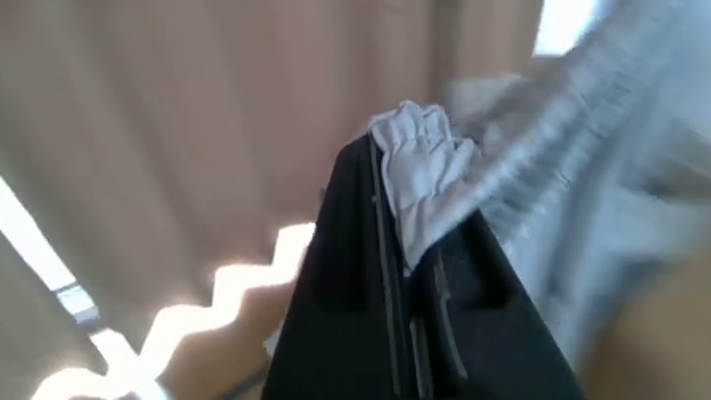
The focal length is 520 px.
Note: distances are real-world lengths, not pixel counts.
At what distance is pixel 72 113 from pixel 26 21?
0.489ft

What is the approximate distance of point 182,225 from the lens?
100.2 cm

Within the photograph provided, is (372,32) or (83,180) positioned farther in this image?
(372,32)

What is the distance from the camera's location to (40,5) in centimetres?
64.0

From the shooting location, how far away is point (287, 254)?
127.5cm

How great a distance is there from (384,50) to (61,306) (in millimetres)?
796

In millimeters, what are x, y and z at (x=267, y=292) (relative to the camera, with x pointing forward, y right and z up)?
(1229, -211, -216)

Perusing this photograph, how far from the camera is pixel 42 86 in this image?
0.707 m

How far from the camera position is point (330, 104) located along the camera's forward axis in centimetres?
106.8

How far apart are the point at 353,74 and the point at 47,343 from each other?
0.787 meters

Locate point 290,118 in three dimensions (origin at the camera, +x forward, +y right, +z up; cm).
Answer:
(102.2, -13.1, 16.3)

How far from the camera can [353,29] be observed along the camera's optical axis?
99.2cm

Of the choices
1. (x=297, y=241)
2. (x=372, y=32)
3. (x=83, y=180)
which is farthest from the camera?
(x=297, y=241)

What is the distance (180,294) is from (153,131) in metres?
0.416

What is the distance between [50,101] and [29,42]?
0.303ft

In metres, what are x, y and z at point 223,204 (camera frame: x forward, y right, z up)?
(1.044, -0.268, -0.008)

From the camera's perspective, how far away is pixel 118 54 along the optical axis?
0.743 meters

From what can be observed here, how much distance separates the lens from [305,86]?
0.997 meters

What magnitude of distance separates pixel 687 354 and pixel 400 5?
93.6cm

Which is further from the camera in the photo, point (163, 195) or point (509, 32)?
point (509, 32)

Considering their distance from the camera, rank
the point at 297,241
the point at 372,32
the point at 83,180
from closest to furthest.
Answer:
the point at 83,180 → the point at 372,32 → the point at 297,241

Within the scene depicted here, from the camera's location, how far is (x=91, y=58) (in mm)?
714

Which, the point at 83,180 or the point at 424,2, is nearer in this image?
the point at 83,180
